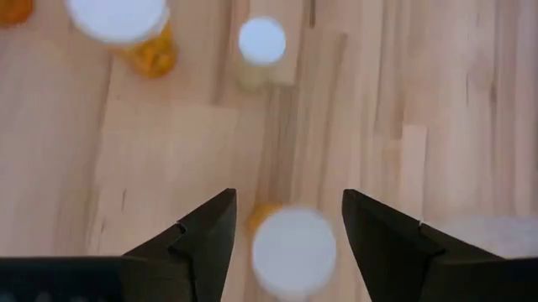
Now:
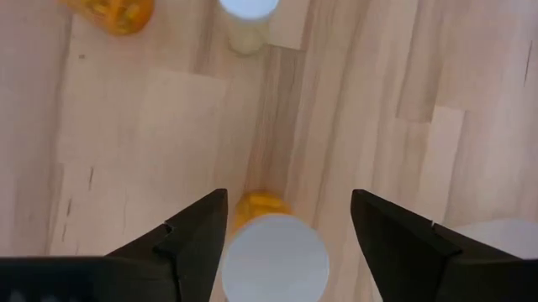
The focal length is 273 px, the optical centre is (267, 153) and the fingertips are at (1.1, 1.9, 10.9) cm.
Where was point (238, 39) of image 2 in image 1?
[248, 79]
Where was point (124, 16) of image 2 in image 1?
[157, 63]
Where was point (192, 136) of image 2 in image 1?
[209, 157]
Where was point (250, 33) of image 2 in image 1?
[259, 74]
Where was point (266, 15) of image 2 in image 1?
[276, 61]
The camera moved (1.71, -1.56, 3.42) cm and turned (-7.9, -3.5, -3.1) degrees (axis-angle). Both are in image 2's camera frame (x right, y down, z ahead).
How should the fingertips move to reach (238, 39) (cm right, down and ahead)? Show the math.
In image 1: (248, 79)
Lens distortion: small
With the camera's turn undone = (248, 79) rotated by (7.9, 3.5, 3.1) degrees = (269, 36)
Parallax in x = 269 − 238 = 31 px
Pixels from centre = 269 − 267 = 2 px
Depth = (focal length × move right − pixels from centre × move ahead) / parallax = (273 × 1.71 − 2 × 3.42) / 31 = (466.83 − 6.84) / 31 = 459.99 / 31 = 14.8 cm
Right of the camera = (x − centre x) × depth / focal length = (238 − 267) × 14.8 / 273 = -1.6 cm
Down from the camera = (y − centre y) × depth / focal length = (39 − 153) × 14.8 / 273 = -6.2 cm
Offset = (right, down, depth) − fingertips = (-1.6, -6.2, 14.8) − (1.1, 1.9, 10.9) = (-2.7, -8.1, 3.9) cm
Between the fingers? no
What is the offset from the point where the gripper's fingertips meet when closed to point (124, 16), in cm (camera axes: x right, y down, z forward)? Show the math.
In image 1: (157, 63)
Lens distortion: small
With the camera's turn undone = (157, 63) rotated by (7.9, 3.5, 3.1) degrees = (176, 16)
Parallax in x = 176 − 124 = 52 px
Pixels from centre = 176 − 267 = -91 px
Depth = (focal length × move right − pixels from centre × move ahead) / parallax = (273 × 1.71 − (-91) × 3.42) / 52 = (466.83 − (-311.22)) / 52 = 778.05 / 52 = 15.0 cm
Right of the camera ≈ -7.9 cm
Down from the camera ≈ -7.7 cm
Offset = (right, down, depth) − fingertips = (-7.9, -7.7, 15.0) − (1.1, 1.9, 10.9) = (-9.0, -9.6, 4.1) cm
Between the fingers? no
